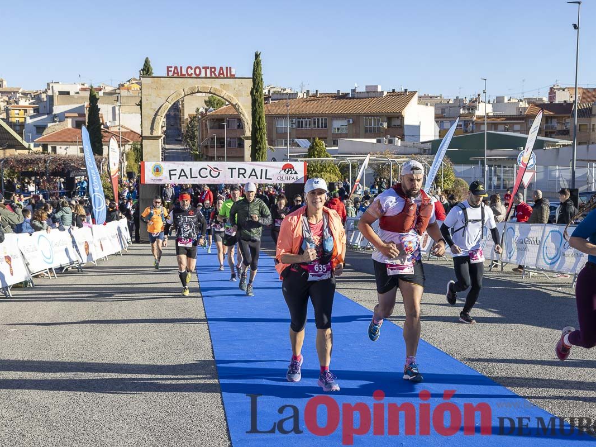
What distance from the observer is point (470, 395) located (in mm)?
6024

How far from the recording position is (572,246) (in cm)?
585

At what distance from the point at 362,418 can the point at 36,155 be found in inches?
1852

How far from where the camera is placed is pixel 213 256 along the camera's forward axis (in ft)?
64.9

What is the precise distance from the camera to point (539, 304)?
10929mm

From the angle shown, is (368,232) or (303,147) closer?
(368,232)

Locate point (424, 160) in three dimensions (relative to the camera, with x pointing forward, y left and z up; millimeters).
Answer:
(34249, -6354, 3163)

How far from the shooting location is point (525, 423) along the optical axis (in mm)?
5302

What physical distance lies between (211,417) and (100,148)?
7361 centimetres

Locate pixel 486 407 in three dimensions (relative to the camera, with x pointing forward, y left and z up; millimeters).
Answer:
(5699, -1583, -1538)

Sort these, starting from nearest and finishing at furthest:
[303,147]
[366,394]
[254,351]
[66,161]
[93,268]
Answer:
[366,394] < [254,351] < [93,268] < [66,161] < [303,147]

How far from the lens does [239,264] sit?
1386cm

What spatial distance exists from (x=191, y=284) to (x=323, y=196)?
816 cm

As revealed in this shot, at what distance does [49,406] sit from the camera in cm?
588

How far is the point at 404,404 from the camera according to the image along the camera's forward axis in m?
5.79

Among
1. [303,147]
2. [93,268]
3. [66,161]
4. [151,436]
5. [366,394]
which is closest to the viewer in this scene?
[151,436]

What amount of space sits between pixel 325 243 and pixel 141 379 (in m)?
2.32

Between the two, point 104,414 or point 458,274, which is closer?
point 104,414

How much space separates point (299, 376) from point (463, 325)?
356 cm

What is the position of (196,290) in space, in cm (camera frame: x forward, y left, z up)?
(1294, 192, -128)

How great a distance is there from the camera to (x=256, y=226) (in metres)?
12.2

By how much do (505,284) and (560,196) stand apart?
8.59 feet

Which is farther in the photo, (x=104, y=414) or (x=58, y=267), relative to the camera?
(x=58, y=267)
